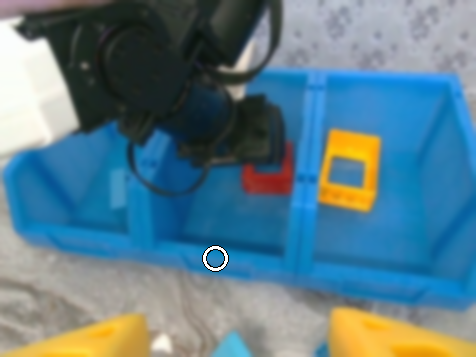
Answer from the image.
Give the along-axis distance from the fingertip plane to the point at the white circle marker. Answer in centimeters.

~20.9 centimeters.

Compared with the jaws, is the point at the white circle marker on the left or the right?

Left.

